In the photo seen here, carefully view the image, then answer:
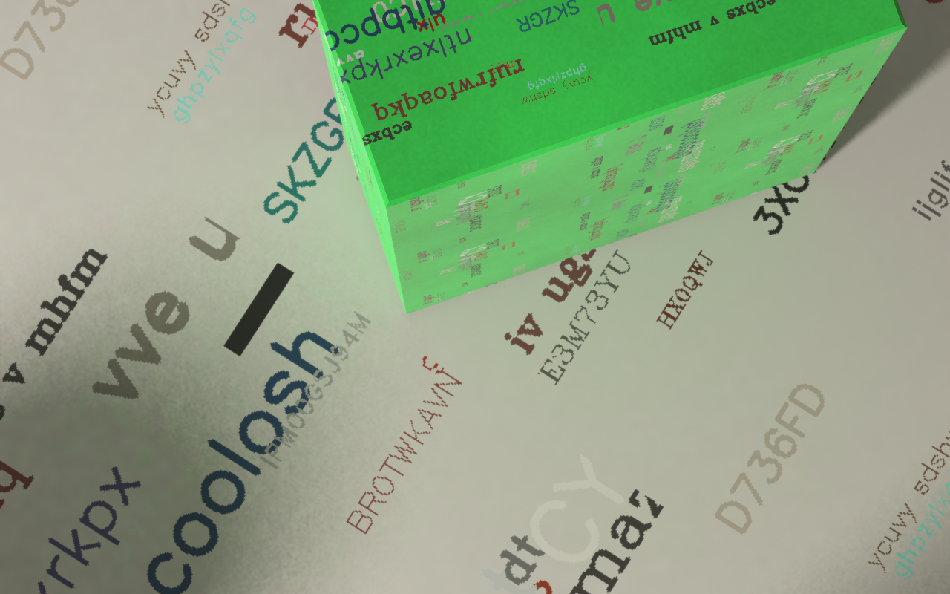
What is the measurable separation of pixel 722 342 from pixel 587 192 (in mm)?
96

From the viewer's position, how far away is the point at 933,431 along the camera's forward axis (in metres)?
0.677

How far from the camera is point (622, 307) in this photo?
0.680m

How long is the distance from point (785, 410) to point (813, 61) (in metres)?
0.157

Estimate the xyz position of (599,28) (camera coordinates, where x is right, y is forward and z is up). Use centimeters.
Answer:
(2.1, 53.3, 4.6)

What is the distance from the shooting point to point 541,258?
0.665 m

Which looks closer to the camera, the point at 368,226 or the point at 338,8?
the point at 338,8

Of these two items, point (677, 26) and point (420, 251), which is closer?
point (677, 26)

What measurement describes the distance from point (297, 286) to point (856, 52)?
0.587 feet

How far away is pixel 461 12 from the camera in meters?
0.534

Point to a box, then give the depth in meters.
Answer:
[581,118], 0.531 meters

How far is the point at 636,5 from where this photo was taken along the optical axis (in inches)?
21.02

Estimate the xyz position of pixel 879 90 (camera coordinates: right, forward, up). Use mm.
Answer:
(89, 686, 45)

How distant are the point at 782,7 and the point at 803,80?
0.022 meters

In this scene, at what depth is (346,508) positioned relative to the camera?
0.675 meters

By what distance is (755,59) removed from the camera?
1.748 feet

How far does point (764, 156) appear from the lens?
63.0 centimetres

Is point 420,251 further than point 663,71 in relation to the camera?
Yes
